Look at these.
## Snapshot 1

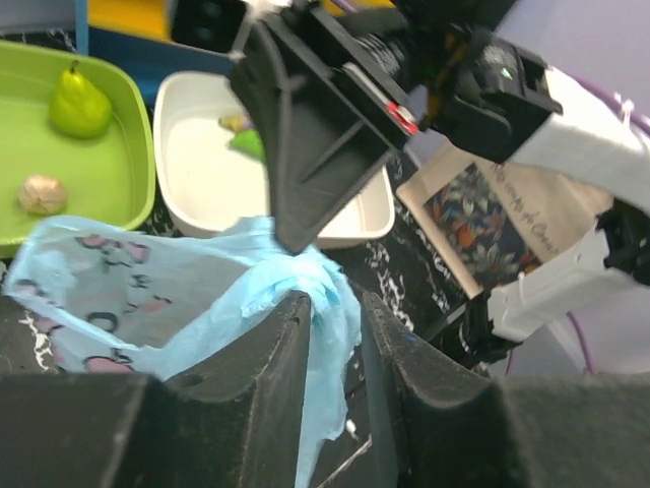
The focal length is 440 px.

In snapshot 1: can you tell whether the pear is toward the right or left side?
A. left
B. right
A. left
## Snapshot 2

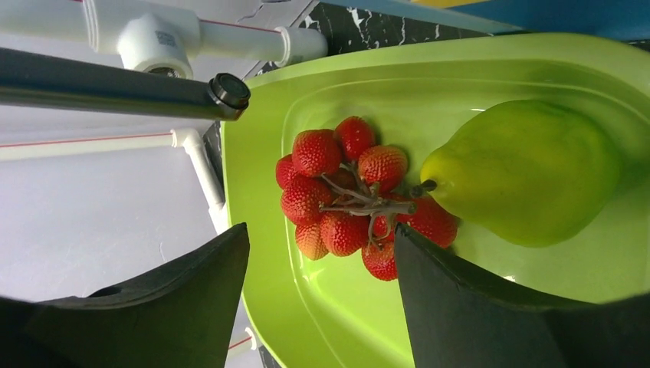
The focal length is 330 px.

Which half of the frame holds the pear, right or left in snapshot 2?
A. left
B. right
B. right
